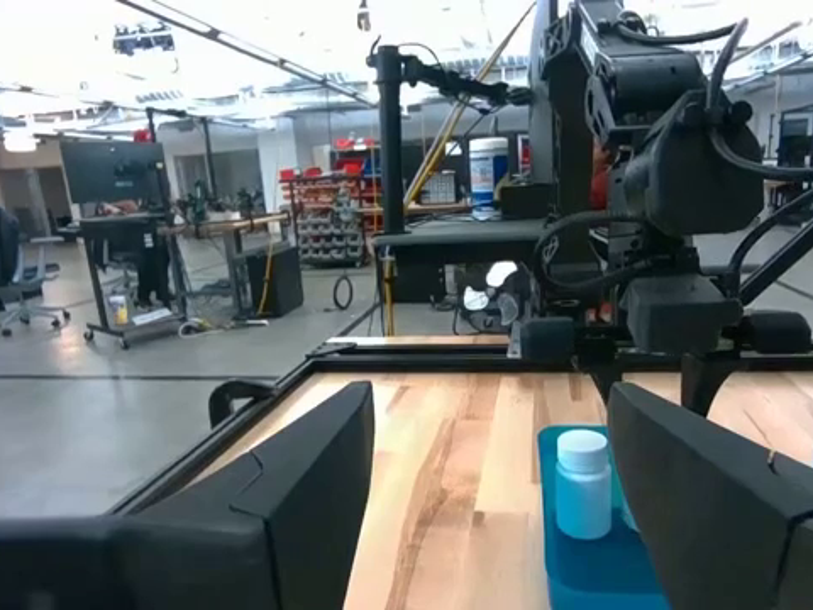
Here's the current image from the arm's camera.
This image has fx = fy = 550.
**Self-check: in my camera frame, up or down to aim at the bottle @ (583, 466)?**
down

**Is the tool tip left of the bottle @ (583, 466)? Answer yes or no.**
Yes.

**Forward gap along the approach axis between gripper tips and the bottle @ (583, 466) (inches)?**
8.5

